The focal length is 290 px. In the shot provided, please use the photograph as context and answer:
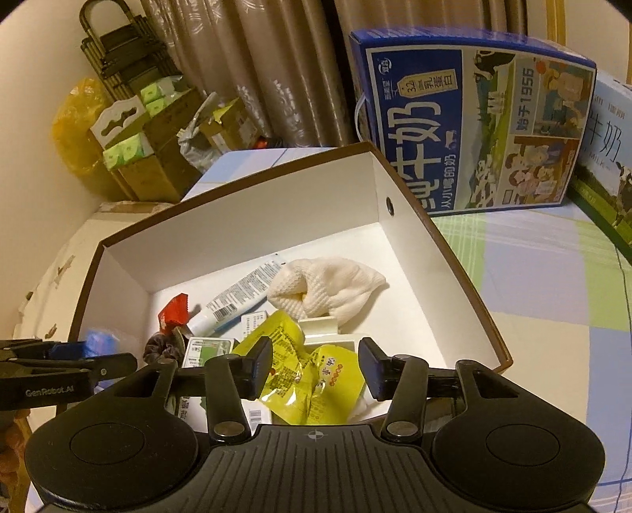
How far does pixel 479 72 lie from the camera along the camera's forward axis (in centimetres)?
19.6

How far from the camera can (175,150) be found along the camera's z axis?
3.301 ft

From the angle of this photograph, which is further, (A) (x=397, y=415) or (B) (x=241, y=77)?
(B) (x=241, y=77)

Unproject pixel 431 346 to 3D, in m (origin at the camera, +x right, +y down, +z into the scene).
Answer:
(0.109, 0.070, 0.257)

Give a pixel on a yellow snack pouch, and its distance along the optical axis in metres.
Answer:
(308, 379), 0.221 metres

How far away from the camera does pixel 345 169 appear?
29.5 centimetres

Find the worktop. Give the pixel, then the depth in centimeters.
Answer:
(544, 276), 26.5 centimeters

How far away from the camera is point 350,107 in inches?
50.31

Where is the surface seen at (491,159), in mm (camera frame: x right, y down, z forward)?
(199, -128, 274)

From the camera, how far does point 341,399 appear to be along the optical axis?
0.21 m

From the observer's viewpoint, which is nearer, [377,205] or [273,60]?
[377,205]

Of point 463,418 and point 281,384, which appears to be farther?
point 281,384

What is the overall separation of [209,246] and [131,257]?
108 millimetres

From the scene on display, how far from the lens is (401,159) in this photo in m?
0.29

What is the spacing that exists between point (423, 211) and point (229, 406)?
0.19 metres

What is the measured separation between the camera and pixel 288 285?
0.904 feet

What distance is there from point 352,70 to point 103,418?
1424 mm

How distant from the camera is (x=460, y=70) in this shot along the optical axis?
19.9 centimetres

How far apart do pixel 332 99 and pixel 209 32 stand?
79.8 centimetres
